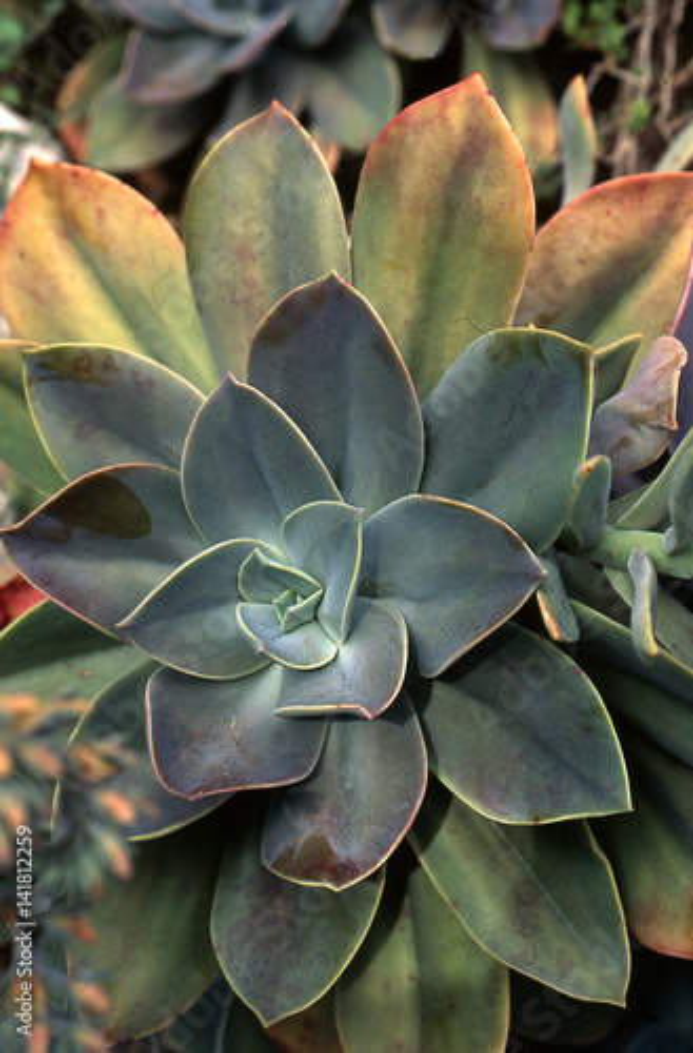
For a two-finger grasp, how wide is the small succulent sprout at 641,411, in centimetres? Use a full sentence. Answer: The physical width of the small succulent sprout at 641,411 comes out to 2.0 cm.
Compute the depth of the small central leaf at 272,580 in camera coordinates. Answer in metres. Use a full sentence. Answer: In this image, the depth of the small central leaf at 272,580 is roughly 0.494 m.
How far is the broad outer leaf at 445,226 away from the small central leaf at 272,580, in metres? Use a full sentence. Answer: The estimated distance from the small central leaf at 272,580 to the broad outer leaf at 445,226 is 0.120 m.
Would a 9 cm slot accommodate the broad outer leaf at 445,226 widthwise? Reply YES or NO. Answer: YES
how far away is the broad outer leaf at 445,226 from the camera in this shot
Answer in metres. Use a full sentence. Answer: From the lens, the broad outer leaf at 445,226 is about 0.497 m away.
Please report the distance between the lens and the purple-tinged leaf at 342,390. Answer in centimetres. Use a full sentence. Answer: Seen from the camera, the purple-tinged leaf at 342,390 lies at a depth of 47.7 cm.
